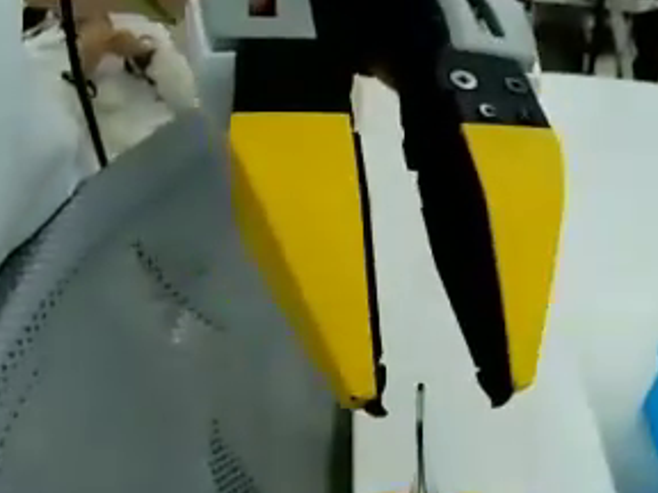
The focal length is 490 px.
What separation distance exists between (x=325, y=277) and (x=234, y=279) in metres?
0.196

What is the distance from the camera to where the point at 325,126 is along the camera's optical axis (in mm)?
83

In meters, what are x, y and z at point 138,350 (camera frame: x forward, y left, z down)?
(0.210, 0.091, 0.047)

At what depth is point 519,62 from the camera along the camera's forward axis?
0.315 feet

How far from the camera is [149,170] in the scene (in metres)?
0.218

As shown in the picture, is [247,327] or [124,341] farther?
[247,327]

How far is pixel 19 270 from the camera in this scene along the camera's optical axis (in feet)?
0.523

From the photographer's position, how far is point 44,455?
0.485 feet

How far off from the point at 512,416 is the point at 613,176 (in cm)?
30.4

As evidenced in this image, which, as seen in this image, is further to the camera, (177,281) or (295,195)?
(177,281)

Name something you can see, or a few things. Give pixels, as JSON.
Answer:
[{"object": "tweezers", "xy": [419, 466]}]

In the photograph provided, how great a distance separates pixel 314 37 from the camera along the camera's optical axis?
91 millimetres

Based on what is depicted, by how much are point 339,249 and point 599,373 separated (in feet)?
0.787

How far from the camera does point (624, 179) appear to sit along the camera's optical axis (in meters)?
0.408

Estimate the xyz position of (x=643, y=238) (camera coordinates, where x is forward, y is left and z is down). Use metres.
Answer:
(0.334, -0.254, -0.008)

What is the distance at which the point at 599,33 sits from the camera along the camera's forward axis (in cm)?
160.4

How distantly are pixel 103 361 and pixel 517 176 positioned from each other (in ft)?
0.598

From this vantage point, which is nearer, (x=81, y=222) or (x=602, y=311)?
(x=81, y=222)
